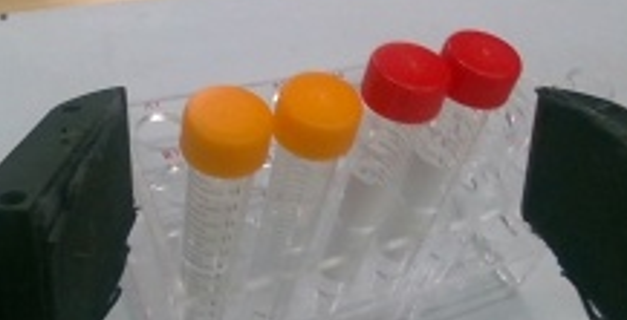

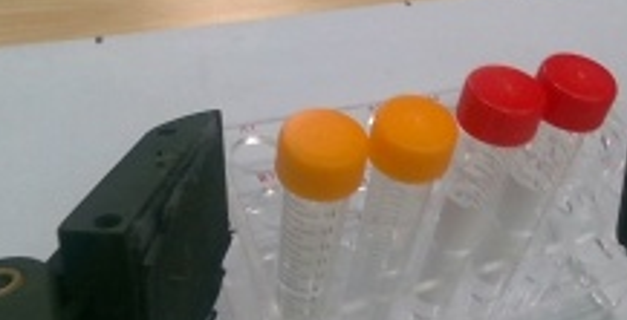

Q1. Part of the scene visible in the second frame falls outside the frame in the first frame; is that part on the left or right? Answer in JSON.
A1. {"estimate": "left"}

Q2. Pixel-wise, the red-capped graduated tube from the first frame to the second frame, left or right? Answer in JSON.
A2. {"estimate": "right"}

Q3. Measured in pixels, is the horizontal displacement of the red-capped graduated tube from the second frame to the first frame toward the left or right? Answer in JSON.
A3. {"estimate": "left"}

